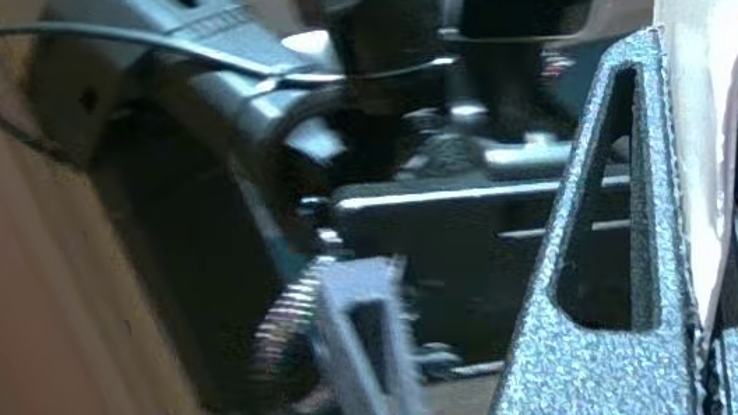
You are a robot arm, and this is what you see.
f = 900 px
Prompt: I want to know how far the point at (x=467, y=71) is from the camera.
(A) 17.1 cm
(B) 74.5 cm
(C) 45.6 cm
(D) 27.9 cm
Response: D

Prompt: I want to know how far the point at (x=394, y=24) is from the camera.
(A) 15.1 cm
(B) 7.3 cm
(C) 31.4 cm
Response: C

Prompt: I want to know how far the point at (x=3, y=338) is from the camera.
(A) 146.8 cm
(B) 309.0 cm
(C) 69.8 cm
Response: A

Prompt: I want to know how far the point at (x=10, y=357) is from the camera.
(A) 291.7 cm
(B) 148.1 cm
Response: B

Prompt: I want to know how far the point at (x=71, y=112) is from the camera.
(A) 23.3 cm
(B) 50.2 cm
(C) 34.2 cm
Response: B

